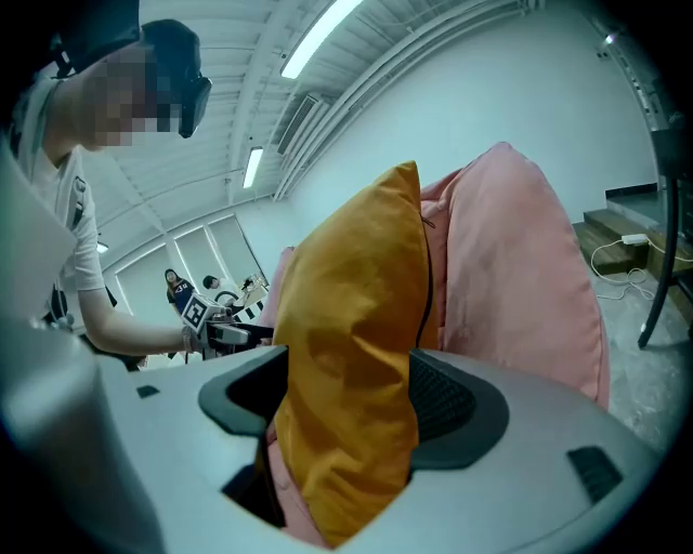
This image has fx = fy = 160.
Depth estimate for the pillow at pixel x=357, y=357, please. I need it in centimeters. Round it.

Depth: 12cm.

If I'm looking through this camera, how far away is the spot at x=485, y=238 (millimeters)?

Somewhere near 132mm.

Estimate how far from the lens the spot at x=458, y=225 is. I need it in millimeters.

Somewhere near 180mm.

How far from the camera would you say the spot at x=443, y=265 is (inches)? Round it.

Roughly 8in from the viewpoint.

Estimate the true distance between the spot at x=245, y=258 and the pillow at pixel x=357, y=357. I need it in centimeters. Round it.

447cm or so.

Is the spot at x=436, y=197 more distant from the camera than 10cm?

yes

